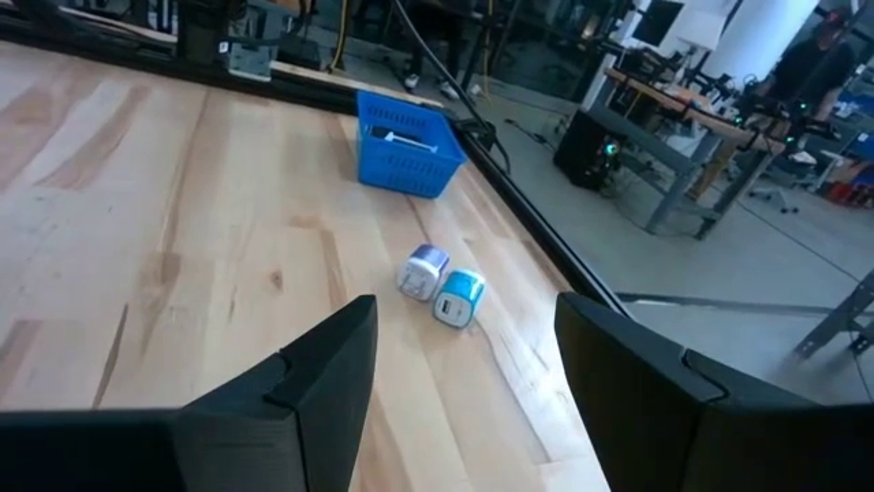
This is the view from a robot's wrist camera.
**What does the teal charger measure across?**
2.9 centimeters

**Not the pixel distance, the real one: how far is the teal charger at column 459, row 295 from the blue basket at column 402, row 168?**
19.5 centimeters

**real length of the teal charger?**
4.3 centimeters

